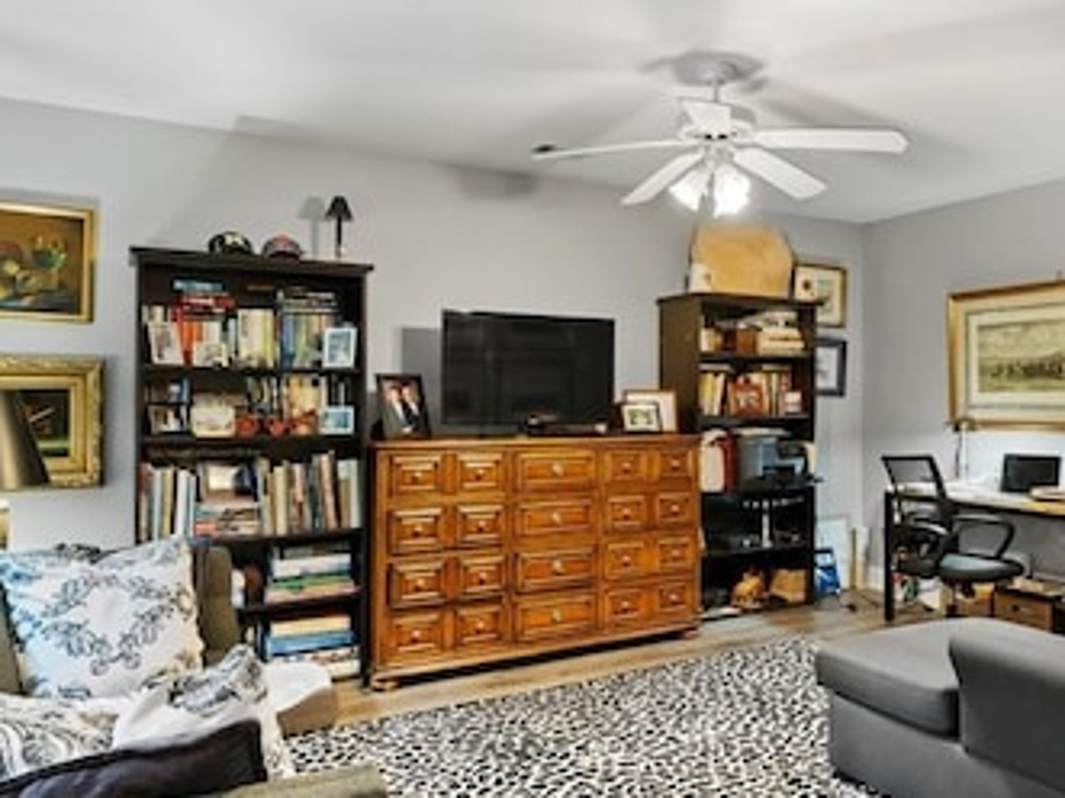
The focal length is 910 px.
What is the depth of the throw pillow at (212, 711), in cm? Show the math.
Endpoints: (112, 740), (285, 740)
Physical span ≈ 27.5 cm
Span in pixels = 285 − 112 = 173 px
Depth = focal length × physical span ÷ span in pixels = 910 × 27.5 ÷ 173 = 144.7 cm
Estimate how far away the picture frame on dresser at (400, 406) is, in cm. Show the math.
Endpoints: (404, 373), (404, 438)
Physical span ≈ 30.6 cm
Span in pixels = 438 − 373 = 65 px
Depth = focal length × physical span ÷ span in pixels = 910 × 30.6 ÷ 65 = 428.4 cm
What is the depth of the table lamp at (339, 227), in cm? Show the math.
Endpoints: (332, 196), (344, 258)
Physical span ≈ 28.4 cm
Span in pixels = √((344 − 332)² + (258 − 196)²) = 63 px
Depth = focal length × physical span ÷ span in pixels = 910 × 28.4 ÷ 63 = 410.2 cm
